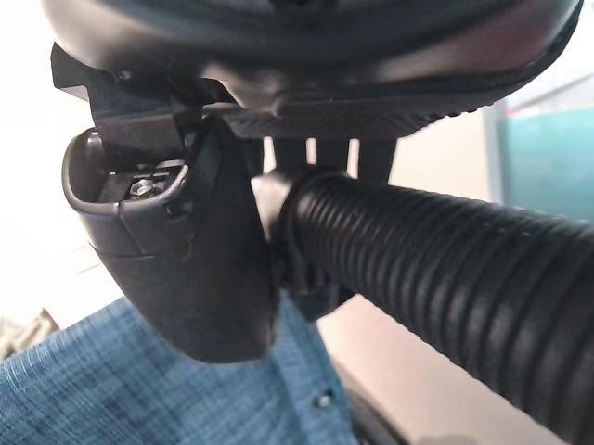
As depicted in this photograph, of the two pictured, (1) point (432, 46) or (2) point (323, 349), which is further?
(2) point (323, 349)

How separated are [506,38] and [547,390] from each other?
58 millimetres

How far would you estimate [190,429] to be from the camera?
13.3 cm

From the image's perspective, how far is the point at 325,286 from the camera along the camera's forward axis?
3.52 inches

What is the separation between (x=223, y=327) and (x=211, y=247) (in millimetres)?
27

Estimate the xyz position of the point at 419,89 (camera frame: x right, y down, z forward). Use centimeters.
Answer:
(2.3, -2.7, 5.2)

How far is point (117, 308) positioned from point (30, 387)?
0.122 feet

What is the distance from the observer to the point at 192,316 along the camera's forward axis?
0.072 metres

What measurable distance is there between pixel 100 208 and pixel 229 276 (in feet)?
0.101

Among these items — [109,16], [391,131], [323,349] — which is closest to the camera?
[109,16]

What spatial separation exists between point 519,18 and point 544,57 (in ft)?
0.035

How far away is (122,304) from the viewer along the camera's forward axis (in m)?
0.114

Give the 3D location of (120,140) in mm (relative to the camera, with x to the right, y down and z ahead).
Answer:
(-35, -18, 56)

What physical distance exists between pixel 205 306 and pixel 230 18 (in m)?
0.060

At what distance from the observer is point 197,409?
0.436 ft

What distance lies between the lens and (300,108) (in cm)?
5.9

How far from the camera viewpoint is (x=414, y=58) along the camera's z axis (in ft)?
0.151

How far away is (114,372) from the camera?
0.110 m

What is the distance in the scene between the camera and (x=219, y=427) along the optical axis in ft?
0.462

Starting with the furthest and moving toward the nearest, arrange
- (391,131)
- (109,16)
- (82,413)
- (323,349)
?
(323,349) → (82,413) → (391,131) → (109,16)

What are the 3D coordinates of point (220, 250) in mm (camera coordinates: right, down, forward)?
(-18, 4, 65)

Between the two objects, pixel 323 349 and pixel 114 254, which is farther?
pixel 323 349

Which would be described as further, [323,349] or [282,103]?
[323,349]
